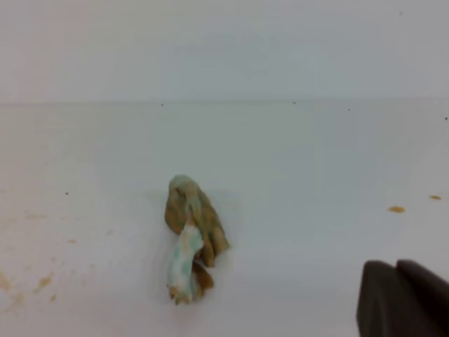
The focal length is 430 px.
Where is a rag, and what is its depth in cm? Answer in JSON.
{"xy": [190, 235], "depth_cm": 34.0}
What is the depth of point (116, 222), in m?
0.393
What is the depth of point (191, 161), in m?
0.474
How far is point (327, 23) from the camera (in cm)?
53.6
